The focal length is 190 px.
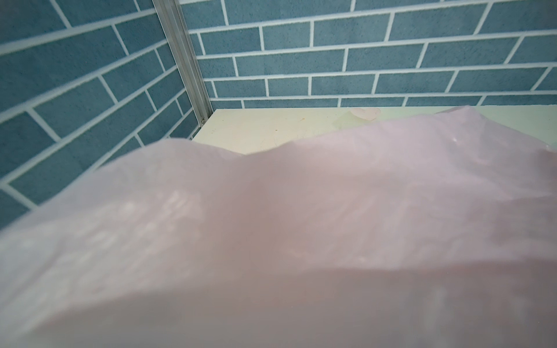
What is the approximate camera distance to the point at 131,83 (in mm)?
312

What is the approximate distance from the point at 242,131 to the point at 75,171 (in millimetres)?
242

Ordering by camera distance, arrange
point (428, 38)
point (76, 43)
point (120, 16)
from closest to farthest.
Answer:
point (76, 43)
point (120, 16)
point (428, 38)

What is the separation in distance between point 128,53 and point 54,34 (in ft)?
0.306

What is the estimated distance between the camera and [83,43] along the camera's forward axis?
0.805 ft

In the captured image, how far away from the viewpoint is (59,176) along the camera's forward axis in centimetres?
23.0

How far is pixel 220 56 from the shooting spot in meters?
0.403

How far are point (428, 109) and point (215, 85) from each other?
16.98 inches

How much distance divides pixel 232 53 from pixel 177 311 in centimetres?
42.9

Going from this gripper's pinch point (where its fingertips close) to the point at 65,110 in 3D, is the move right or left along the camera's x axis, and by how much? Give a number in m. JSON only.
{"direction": "left", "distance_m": 0.242}

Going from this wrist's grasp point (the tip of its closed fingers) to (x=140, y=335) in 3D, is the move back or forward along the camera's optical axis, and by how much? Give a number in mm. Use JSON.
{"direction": "back", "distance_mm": 25}

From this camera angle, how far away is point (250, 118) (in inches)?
15.83

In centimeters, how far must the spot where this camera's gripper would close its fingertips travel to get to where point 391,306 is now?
8.1

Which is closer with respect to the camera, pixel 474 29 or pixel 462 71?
pixel 474 29

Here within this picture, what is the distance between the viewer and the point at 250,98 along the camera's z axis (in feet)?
1.477

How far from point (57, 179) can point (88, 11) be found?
0.668 feet

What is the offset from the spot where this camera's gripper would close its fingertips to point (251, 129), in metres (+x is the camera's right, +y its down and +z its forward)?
(-0.037, -0.159, 0.279)

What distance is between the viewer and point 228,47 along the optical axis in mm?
388

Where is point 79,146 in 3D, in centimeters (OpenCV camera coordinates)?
(-24.3, -5.3, 24.8)

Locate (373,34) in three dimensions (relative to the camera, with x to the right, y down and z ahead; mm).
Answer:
(173, -245, 329)

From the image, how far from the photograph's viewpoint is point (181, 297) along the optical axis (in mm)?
127

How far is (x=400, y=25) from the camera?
12.38 inches

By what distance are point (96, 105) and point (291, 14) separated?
32.9 cm

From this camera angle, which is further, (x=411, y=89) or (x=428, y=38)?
(x=411, y=89)

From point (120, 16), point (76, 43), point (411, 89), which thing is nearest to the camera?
point (76, 43)

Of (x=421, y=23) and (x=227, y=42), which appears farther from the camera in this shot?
(x=227, y=42)

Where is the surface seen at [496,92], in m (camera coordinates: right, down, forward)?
(0.399, -0.163, 0.346)
